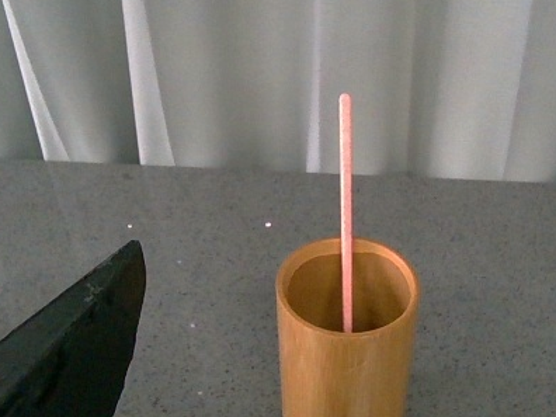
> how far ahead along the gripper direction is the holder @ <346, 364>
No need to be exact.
117 mm
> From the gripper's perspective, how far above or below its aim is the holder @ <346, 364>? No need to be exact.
down 183 mm
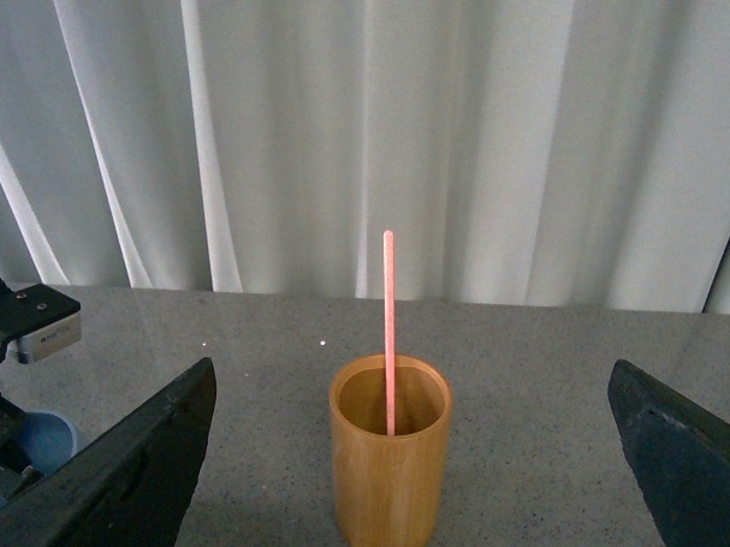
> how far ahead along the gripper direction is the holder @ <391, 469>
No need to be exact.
117 mm
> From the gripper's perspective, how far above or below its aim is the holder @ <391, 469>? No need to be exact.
down 189 mm
